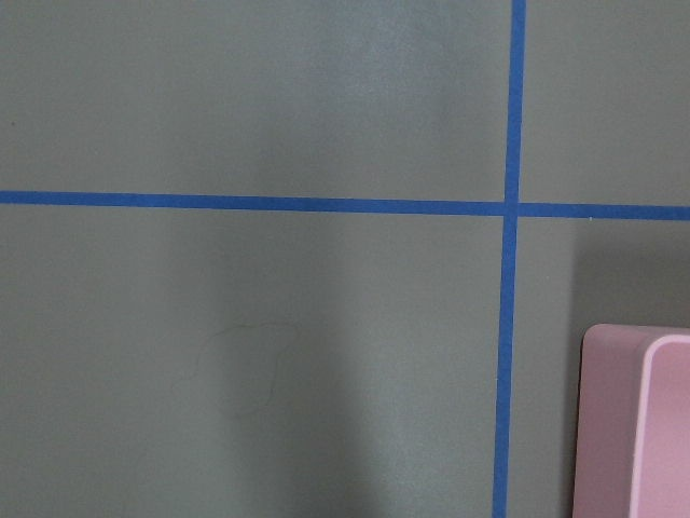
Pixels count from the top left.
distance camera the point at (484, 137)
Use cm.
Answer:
36.2 centimetres
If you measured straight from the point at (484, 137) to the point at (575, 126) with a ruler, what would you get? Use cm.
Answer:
6.4 centimetres
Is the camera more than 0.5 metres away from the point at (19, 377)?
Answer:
no
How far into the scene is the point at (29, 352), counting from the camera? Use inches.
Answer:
15.2 inches
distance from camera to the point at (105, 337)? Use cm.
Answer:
38.3 centimetres
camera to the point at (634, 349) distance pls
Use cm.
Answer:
27.4 centimetres
